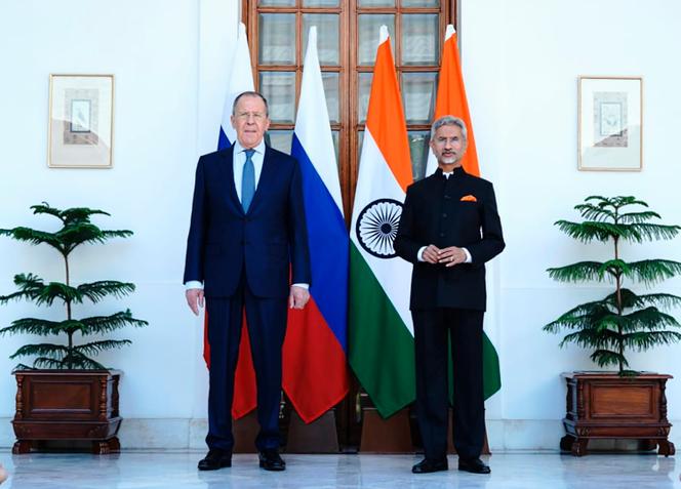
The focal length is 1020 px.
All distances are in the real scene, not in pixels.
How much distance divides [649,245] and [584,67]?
3.41 ft

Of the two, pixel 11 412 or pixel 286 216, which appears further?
pixel 11 412

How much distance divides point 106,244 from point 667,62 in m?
3.23

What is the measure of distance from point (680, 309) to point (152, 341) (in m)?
2.84

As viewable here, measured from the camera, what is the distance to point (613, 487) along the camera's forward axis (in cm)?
398

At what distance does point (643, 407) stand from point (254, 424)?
1953 mm

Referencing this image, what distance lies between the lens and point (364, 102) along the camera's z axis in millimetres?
5723

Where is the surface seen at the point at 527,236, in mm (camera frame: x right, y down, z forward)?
(1015, -45, 5516)

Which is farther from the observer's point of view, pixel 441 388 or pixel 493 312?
pixel 493 312

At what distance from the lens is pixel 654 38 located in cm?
561

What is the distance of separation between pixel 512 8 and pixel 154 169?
2155 mm

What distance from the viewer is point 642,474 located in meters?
4.43

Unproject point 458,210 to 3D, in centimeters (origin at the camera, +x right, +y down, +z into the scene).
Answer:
(51, -15, 437)

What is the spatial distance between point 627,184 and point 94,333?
299 centimetres

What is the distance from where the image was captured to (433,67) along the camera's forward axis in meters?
5.71

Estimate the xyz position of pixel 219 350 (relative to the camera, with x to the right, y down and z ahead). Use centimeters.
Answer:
(-52, 46, 439)

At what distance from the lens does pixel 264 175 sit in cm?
447

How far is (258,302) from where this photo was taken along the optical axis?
4391mm

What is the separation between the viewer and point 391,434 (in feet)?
17.0

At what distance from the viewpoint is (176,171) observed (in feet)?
18.2

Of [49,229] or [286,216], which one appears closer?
[286,216]
